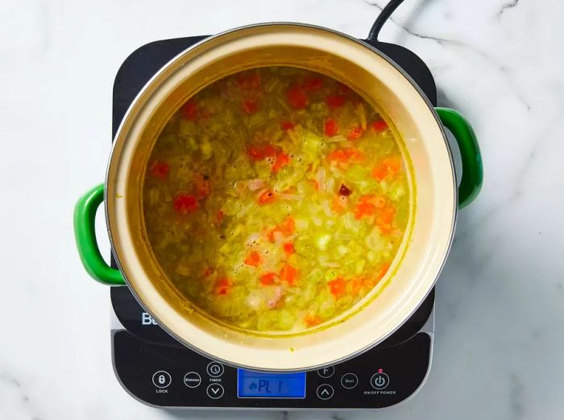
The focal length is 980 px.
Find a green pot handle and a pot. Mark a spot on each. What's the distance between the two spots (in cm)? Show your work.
Green pot handle: at (90, 239), depth ≈ 77.6 cm
Pot: at (396, 114), depth ≈ 76.5 cm
Gap across the image ≈ 26.0 cm
Depth gap = 77.6 - 76.5 = 1.1 cm
Distance = √(gap across the image² + depth gap²) = √(26.0² + 1.1²) = 26.0 cm
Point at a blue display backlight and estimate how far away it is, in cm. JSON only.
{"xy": [270, 384], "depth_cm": 86.4}
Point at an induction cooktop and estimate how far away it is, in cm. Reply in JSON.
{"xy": [230, 384], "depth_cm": 86.2}
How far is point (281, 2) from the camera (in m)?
0.900
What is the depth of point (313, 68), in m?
0.778
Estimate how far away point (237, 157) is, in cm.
80.0
